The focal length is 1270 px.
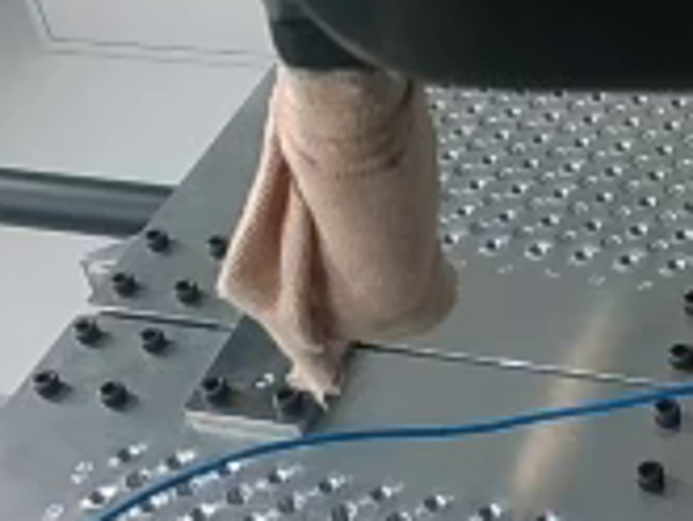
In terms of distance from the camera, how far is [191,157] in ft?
6.005

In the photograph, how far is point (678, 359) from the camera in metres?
0.472

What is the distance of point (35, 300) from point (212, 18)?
0.523 metres

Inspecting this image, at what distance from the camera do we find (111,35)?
207.3cm

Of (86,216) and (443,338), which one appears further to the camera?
(86,216)

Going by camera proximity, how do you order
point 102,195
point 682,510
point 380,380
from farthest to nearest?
point 102,195 → point 380,380 → point 682,510

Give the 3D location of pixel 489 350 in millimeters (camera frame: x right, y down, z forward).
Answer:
(56, 36, 499)

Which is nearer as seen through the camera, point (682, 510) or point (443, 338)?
point (682, 510)

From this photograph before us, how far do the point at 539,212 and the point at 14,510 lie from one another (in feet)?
0.795

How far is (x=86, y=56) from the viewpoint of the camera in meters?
2.104

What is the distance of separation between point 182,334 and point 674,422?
0.678 ft

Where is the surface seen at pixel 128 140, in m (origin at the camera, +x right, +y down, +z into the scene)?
(-0.309, -0.173, 1.893)

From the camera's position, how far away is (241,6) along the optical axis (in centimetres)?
194.3

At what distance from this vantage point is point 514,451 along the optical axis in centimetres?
45.8

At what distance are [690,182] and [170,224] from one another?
0.237 m

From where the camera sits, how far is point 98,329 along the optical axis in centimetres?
55.0

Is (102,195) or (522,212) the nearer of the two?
(522,212)

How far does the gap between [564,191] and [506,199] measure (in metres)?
0.027

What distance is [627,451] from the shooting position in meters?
0.448

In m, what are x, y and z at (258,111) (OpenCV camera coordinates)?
(-0.045, -0.077, 0.665)

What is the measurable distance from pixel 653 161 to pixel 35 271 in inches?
52.08

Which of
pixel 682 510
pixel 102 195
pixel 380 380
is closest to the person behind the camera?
pixel 682 510

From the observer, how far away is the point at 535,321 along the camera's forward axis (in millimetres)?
507
